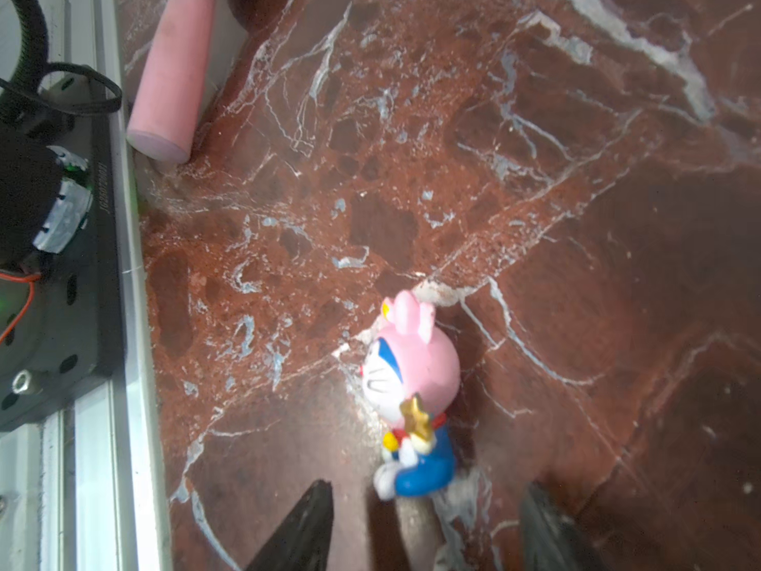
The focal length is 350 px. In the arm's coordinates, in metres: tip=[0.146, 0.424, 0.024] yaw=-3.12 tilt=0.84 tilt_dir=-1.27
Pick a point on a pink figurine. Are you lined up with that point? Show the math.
Pink figurine: pixel (413, 394)
Where the gripper would land if lowered straight down: (417, 497)
Error right in the picture ≈ 0.004 m
Error up in the picture ≈ 0.025 m
Picture right, in the arm's axes = (cos(yaw), sin(yaw)) = (cos(-3.12), sin(-3.12)) = (-1.000, -0.022)
Picture up, in the arm's axes = (-sin(yaw), cos(yaw)) = (0.022, -1.000)
Move = error right × picture right + error up × picture up = 0.004 × (-1.000, -0.022) + 0.025 × (0.022, -1.000) = (-0.003, -0.025) m
New position = tip + move = (0.146, 0.424) + (-0.003, -0.025) = (0.143, 0.399) m
Distance to move = √((-0.003)² + (-0.025)²) = 0.025 m
Lined up (within 0.02 m)? 0.025 ≥ 0.02, so no
